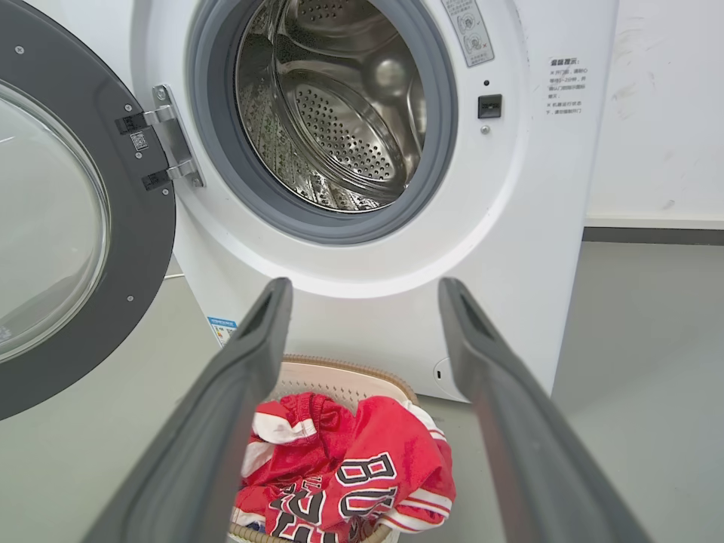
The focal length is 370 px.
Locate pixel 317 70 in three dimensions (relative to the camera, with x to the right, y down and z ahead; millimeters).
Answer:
(-93, -415, 760)

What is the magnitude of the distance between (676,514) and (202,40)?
833 mm

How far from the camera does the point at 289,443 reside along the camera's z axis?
516 millimetres

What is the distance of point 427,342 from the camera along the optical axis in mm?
554

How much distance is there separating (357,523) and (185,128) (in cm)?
52.5

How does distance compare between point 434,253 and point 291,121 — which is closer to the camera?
point 434,253

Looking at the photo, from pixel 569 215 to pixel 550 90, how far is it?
125mm

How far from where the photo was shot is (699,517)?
453 mm

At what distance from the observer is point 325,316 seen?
1.953 ft

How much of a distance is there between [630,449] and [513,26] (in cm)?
58.7

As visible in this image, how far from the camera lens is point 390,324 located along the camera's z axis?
0.557m

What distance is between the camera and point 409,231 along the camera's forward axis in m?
0.476

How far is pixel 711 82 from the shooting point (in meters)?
0.727

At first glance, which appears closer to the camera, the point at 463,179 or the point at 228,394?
the point at 228,394

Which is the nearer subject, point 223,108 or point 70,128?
point 70,128

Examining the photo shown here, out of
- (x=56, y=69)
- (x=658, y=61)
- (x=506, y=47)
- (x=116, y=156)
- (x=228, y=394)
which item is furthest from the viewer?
(x=658, y=61)

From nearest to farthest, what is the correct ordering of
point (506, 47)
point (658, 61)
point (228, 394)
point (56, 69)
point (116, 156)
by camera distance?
1. point (228, 394)
2. point (506, 47)
3. point (56, 69)
4. point (116, 156)
5. point (658, 61)

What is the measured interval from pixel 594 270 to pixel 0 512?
128.3 centimetres

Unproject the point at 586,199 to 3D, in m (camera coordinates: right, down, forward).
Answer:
(0.222, -0.071, 0.367)

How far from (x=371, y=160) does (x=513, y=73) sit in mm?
507

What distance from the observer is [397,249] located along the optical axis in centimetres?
49.6

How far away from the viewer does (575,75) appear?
1.029 feet

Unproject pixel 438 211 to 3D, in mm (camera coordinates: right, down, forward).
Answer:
(91, -72, 449)
